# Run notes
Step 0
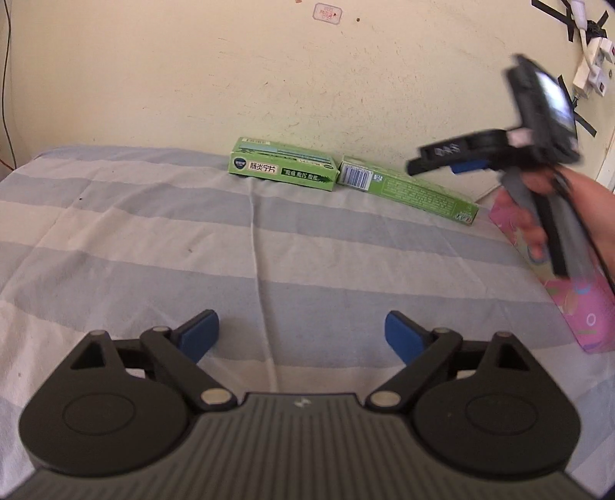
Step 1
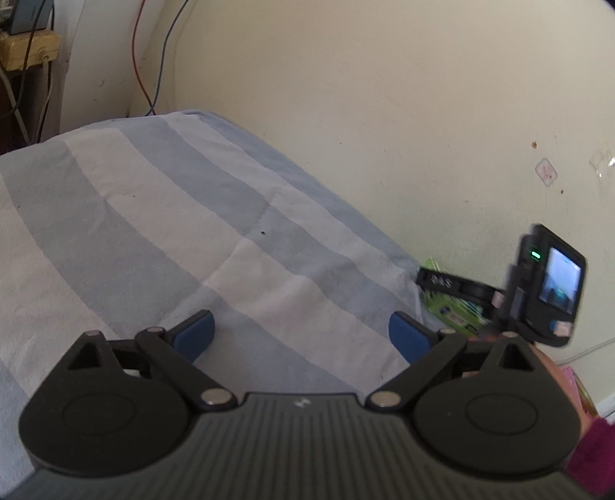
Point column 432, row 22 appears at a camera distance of 22 centimetres.
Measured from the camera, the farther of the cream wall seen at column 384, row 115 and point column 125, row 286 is the cream wall seen at column 384, row 115.
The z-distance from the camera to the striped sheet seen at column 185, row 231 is 19 centimetres.
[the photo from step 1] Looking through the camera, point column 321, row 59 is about 28 centimetres away.
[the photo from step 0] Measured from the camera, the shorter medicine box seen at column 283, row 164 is 31 centimetres away.
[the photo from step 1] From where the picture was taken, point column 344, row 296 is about 23 centimetres away.
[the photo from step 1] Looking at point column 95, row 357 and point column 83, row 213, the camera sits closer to point column 95, row 357.
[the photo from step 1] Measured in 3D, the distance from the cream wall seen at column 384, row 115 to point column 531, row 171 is 19 centimetres.
